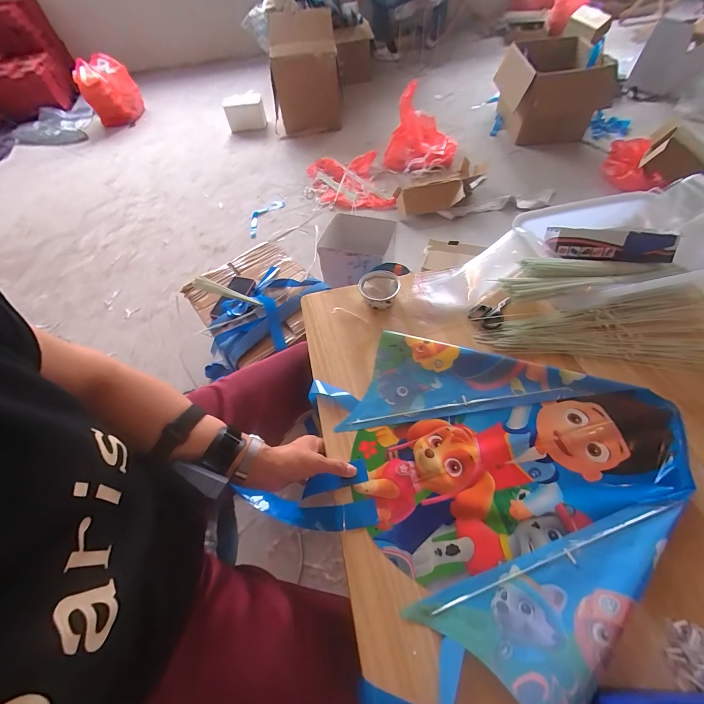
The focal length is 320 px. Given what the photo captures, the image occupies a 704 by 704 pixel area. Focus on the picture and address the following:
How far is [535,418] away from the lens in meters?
0.522

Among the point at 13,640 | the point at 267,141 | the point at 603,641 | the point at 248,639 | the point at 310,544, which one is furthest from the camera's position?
the point at 267,141

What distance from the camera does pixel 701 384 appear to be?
21.61 inches

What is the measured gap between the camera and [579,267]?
1.928ft

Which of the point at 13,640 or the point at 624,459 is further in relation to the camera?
the point at 624,459

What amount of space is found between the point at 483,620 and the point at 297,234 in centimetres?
165.2

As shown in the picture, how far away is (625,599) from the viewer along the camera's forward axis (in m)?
0.371

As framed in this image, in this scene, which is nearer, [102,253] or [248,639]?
[248,639]

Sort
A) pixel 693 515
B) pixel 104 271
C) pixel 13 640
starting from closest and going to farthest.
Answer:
pixel 13 640, pixel 693 515, pixel 104 271

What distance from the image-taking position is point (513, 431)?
1.683 feet

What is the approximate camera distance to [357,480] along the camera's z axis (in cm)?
48.7

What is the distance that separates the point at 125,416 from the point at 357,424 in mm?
319

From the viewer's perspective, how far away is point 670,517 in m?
0.420

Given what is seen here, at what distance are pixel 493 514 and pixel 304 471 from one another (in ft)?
0.885

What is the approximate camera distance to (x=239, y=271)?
3.624 feet

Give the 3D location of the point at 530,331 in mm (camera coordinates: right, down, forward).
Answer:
(334, -39, 605)

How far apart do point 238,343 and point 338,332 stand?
402 millimetres

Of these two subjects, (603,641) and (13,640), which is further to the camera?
(603,641)

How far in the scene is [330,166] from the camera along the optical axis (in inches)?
77.53

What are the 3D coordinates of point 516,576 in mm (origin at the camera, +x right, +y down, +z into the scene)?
(206, 281, 406)

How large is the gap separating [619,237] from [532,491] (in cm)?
50.5

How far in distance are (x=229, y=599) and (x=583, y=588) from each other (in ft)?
1.456

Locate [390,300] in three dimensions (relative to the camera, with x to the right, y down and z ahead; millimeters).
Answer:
(79, -104, 658)
